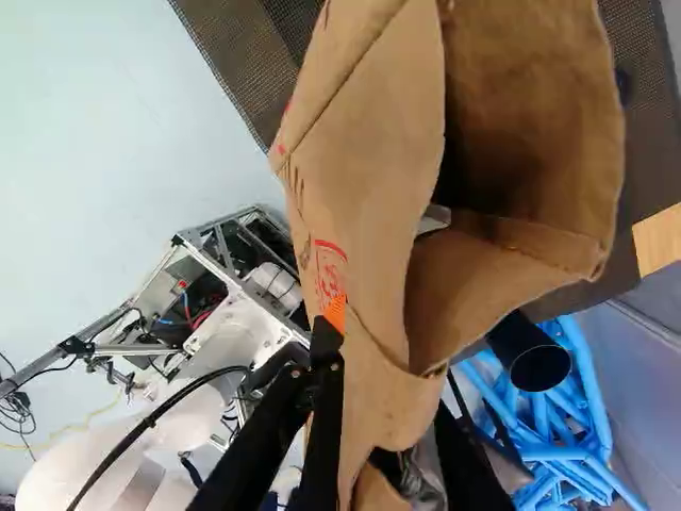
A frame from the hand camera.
Point (329, 468) appears at a camera distance of 0.086 metres.
Measured from the camera, point (550, 465) is 1.270 metres away.
Point (241, 466) has a depth from the camera of 0.086 metres.
From the lens, point (140, 358) is about 0.741 metres away.
Of point (560, 414) and point (501, 495), the more distant from the viewpoint is point (560, 414).
The range from the camera to point (143, 177) is 1.051 metres.
The estimated distance from point (143, 177) to point (140, 358) is 0.757 metres.
